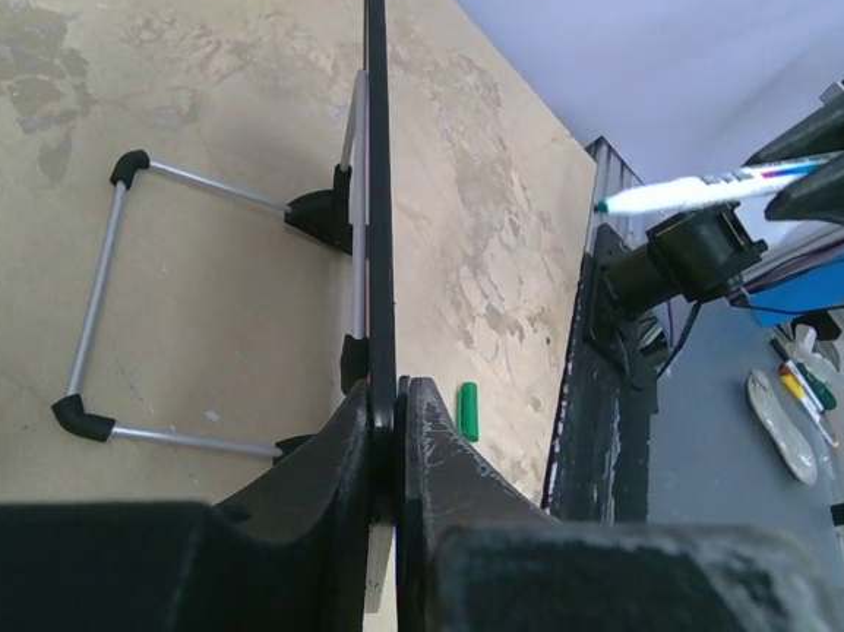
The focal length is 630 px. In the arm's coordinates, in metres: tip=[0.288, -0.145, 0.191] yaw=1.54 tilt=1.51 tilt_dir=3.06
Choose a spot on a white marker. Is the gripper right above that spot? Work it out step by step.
White marker: pixel (695, 192)
Where the gripper would land: (131, 554)
Offset right in the picture ≈ 0.069 m
Offset up in the picture ≈ 0.069 m
Picture right, in the arm's axes = (cos(yaw), sin(yaw)) = (cos(1.54), sin(1.54)) = (0.031, 1.000)
Picture up, in the arm's axes = (-sin(yaw), cos(yaw)) = (-1.000, 0.031)
Move = offset right * picture right + offset up * picture up = 0.069 * (0.031, 1.000) + 0.069 * (-1.000, 0.031) = (-0.067, 0.071) m
Target = tip + move = (0.288, -0.145) + (-0.067, 0.071) = (0.221, -0.074) m
Distance to move = sqrt((-0.067)^2 + 0.071^2) = 0.098 m
Lined up (within 0.02 m)? 0.098 >= 0.02, so no
